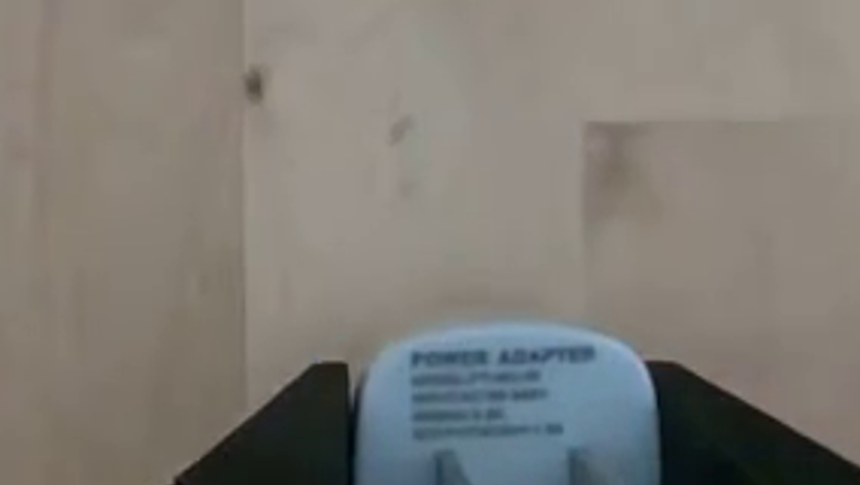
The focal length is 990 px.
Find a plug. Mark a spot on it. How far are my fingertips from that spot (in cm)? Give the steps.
Where the fingertips would meet: at (494, 400), depth ≈ 10.9 cm
Plug: at (504, 438), depth ≈ 8.7 cm
Ahead = object depth - fingertip depth = 8.7 - 10.9 = -2.2 cm
Right of the fingertips ≈ -0.1 cm
Down from the fingertips ≈ 0.0 cm
Distance = √(ahead² + right² + down²) = √((-2.2)² + (-0.1)² + 0.0²) = 2.2 cm
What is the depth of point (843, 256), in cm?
13.0
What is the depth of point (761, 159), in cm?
13.1
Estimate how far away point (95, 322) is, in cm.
12.5
